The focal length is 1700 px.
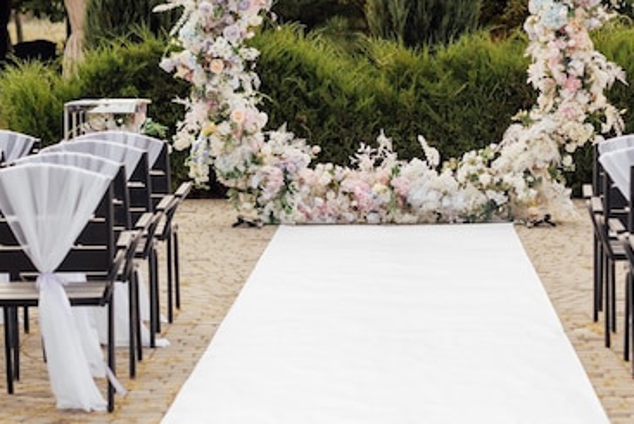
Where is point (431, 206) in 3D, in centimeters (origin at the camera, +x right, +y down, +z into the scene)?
(97, -4, 1453)

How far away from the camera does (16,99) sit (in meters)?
16.5

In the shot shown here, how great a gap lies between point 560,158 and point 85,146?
544cm

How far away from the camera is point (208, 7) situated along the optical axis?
13.9m

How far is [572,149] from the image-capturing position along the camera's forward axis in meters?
14.3

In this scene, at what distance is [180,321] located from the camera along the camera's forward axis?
10432 mm

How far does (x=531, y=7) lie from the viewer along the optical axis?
1417 centimetres

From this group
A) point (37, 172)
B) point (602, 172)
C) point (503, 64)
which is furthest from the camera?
point (503, 64)

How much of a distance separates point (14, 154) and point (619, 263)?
415 cm

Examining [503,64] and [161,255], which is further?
[503,64]

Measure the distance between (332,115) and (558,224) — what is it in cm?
270

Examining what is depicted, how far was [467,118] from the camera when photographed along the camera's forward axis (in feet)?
53.3

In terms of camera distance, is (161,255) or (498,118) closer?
(161,255)

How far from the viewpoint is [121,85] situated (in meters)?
16.4

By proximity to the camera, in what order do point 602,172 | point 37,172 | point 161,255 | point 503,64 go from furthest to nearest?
point 503,64, point 161,255, point 602,172, point 37,172

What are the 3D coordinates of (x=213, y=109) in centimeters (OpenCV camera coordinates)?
(-86, -85, 1418)

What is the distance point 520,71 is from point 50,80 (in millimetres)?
4558

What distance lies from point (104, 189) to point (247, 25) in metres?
6.30

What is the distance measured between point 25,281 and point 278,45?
309 inches

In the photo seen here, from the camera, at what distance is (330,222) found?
48.2 feet

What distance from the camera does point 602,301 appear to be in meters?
10.6

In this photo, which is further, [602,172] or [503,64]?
[503,64]

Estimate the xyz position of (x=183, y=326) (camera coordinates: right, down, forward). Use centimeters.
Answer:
(-79, 68, 1026)
